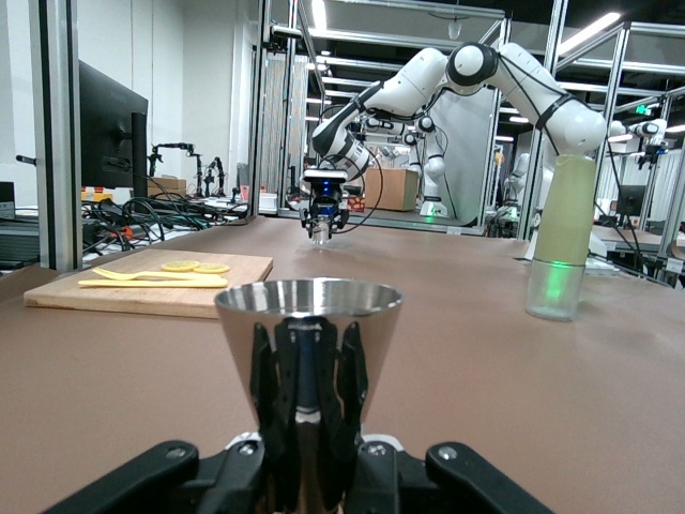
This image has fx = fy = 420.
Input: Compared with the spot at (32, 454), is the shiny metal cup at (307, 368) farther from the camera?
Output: No
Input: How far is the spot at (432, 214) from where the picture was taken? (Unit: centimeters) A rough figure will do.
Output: About 300 centimeters
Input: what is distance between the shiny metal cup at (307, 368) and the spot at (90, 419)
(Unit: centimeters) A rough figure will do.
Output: About 25 centimeters
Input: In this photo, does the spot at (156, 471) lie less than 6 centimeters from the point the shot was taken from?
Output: No
